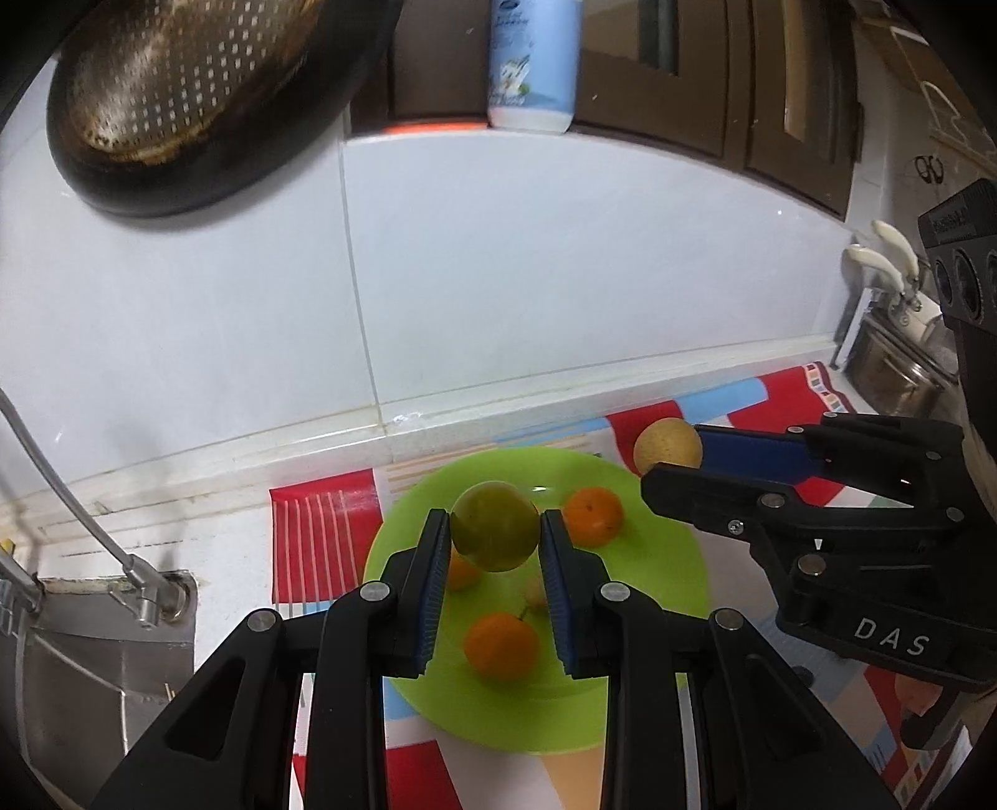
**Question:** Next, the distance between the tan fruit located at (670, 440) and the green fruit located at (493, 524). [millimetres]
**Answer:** I get 65 mm.

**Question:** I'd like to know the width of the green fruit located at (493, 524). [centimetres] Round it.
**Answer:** Close to 3 cm.

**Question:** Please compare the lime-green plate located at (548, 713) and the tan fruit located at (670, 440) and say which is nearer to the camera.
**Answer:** The tan fruit.

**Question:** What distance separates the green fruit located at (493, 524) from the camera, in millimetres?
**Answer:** I'd estimate 108 mm.

